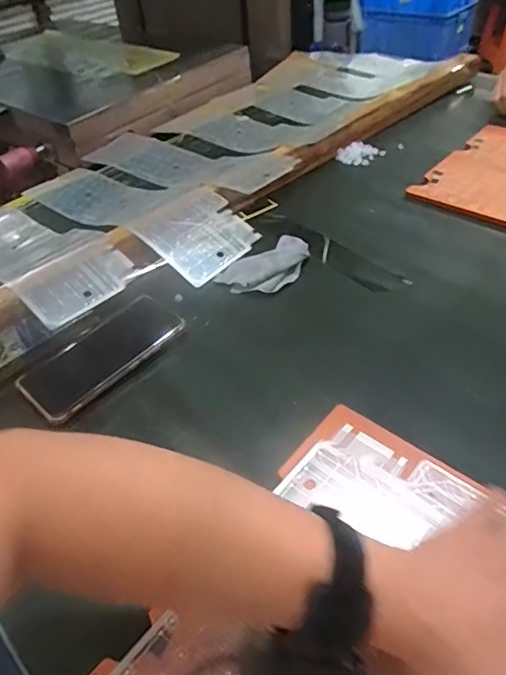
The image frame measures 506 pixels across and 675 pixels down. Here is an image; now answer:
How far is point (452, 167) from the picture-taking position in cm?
75.6

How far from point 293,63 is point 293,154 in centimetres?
60.2

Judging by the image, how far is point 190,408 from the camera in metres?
0.50

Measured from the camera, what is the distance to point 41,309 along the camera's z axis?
0.57 m

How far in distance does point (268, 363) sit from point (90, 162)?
648mm

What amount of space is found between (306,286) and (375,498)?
274 millimetres

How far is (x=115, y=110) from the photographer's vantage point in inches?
40.70

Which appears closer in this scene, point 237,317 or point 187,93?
point 237,317

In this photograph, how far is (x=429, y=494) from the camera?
1.285ft

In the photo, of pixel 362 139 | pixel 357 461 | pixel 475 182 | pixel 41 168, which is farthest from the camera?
pixel 41 168

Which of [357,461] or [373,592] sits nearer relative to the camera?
[373,592]

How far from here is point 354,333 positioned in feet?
1.82

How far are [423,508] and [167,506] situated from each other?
223mm

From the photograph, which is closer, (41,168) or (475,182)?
(475,182)

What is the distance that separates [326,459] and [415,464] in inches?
2.75

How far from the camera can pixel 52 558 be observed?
0.22 metres

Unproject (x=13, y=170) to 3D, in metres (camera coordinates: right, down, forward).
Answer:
(-0.483, -0.336, 1.034)

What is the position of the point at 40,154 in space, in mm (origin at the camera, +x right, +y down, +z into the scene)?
(-444, -382, 1071)

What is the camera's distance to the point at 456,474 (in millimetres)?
399

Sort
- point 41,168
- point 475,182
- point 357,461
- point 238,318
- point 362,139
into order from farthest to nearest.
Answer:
point 41,168, point 362,139, point 475,182, point 238,318, point 357,461

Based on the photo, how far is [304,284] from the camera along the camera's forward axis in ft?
1.97

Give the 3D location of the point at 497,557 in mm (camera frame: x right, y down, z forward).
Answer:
(150, 134, 314)

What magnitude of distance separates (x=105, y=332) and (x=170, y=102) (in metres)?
0.73
